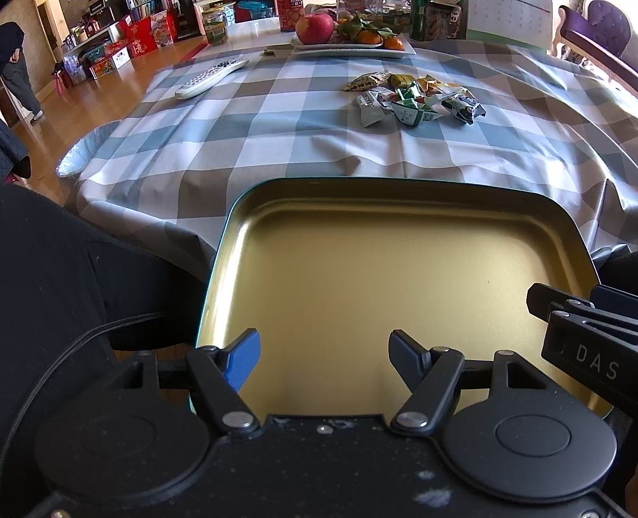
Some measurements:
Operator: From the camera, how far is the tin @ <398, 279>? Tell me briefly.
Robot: From the viewpoint of this photo, the tin @ <398, 279> is 9 inches away.
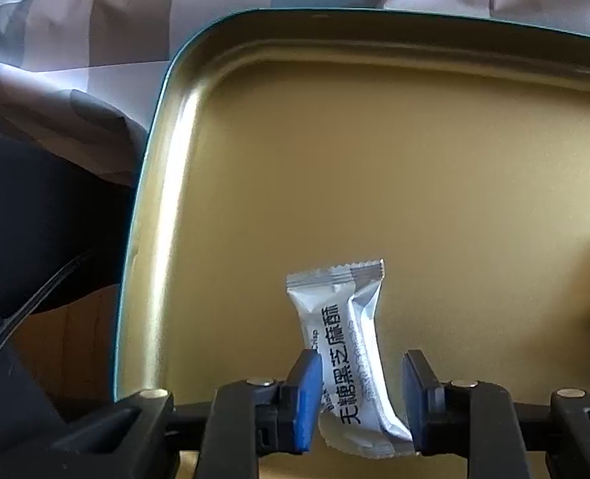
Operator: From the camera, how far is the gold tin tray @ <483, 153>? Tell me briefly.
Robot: From the viewpoint of this photo, the gold tin tray @ <483, 153> is 8 inches away.
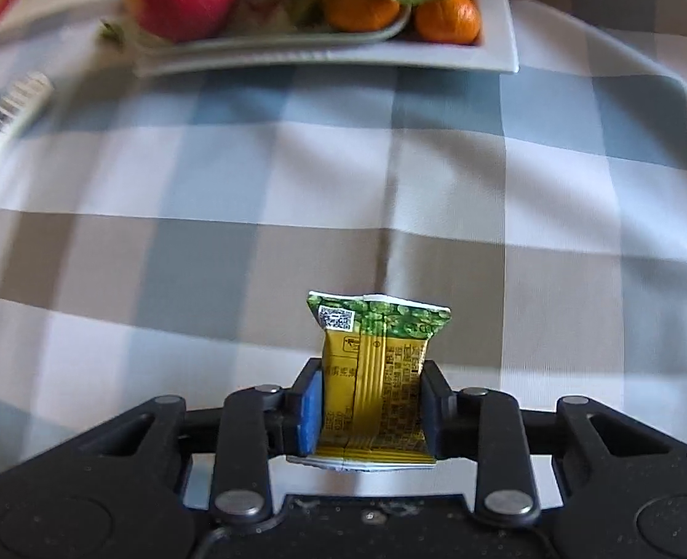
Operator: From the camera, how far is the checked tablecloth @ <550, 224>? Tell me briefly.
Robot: From the viewpoint of this photo, the checked tablecloth @ <550, 224> is 9 inches away.
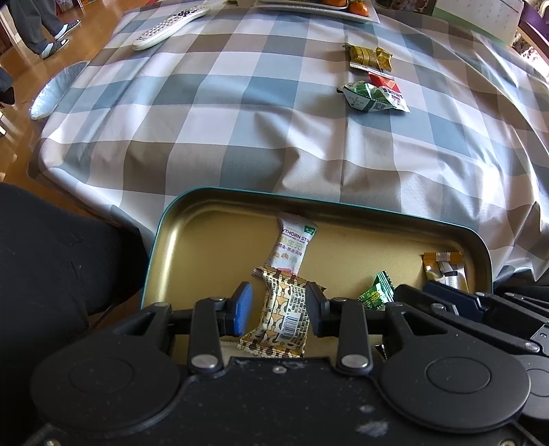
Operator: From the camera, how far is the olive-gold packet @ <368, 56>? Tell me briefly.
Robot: From the viewpoint of this photo, the olive-gold packet @ <368, 56> is 12 inches away.
